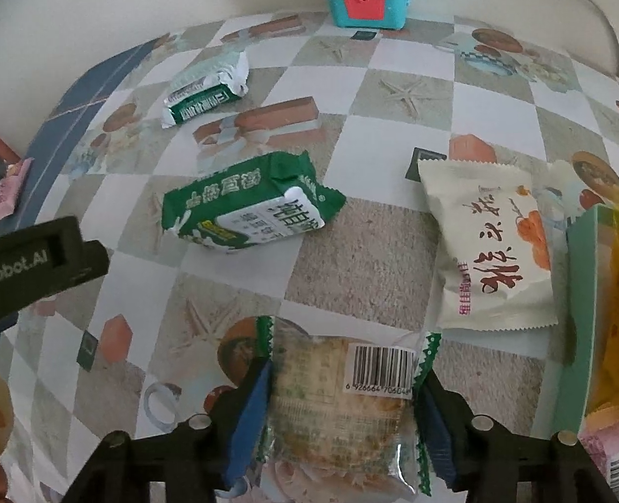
the spot at (217,62) depth from viewpoint: 20.5 centimetres
distance camera to the spot at (523,445): 5.5 centimetres
the spot at (359,295) vs the spot at (169,162) farther: the spot at (169,162)
lens-to-spot at (162,192) distance: 19.2 centimetres
